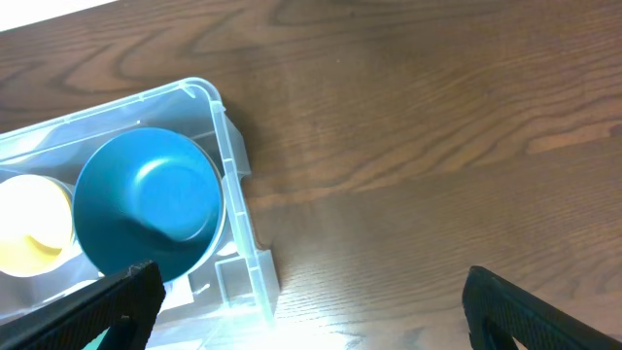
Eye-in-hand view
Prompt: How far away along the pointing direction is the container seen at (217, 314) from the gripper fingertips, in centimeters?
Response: 22.6 centimeters

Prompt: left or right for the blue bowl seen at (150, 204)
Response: left

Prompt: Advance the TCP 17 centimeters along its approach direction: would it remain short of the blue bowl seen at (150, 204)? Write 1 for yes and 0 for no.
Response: 1

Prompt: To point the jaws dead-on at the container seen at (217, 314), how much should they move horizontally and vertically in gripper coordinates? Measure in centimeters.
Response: 12.1 centimeters to the left; 26.8 centimeters down

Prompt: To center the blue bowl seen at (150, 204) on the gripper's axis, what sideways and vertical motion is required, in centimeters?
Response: 20.1 centimeters to the left; 12.9 centimeters down

